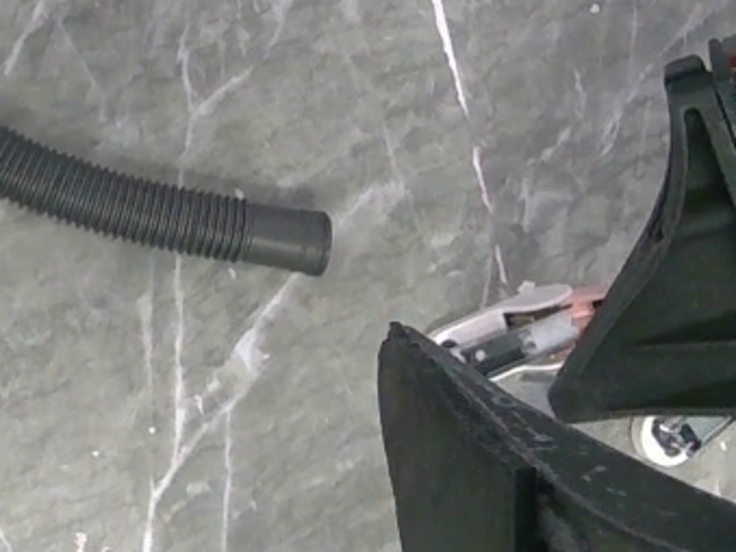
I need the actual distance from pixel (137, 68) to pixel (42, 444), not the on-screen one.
146 millimeters
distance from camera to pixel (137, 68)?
344 millimeters
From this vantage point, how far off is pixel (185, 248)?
337 millimeters
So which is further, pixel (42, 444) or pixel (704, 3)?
pixel (704, 3)
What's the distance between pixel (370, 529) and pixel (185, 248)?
140 millimeters
